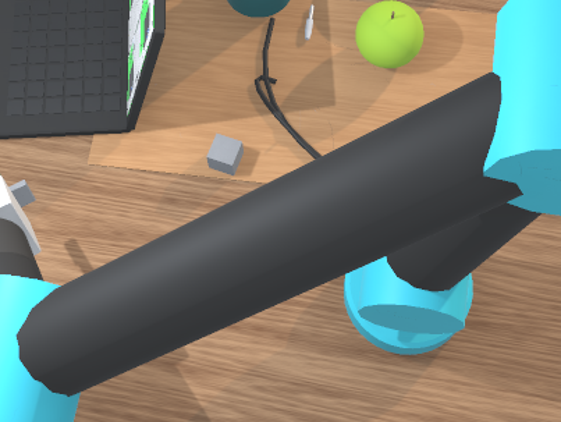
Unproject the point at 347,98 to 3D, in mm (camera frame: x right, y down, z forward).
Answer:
(67, -112, 931)

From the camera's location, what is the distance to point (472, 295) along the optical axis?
831 millimetres

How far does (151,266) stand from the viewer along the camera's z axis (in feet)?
1.783

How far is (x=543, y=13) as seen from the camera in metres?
0.459

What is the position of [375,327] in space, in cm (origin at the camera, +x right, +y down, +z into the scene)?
(8.2, 10.1, 81.9)

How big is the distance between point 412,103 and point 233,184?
19.6 centimetres

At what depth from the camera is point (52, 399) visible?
1.910 feet

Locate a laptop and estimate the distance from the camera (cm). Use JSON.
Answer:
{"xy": [52, 2], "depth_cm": 96.0}

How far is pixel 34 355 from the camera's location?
0.571 metres

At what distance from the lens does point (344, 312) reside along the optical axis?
2.820 ft

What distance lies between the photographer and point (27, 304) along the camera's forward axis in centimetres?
58.5

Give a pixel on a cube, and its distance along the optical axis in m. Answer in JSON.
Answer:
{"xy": [224, 155], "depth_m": 0.884}

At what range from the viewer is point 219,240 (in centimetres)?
52.5
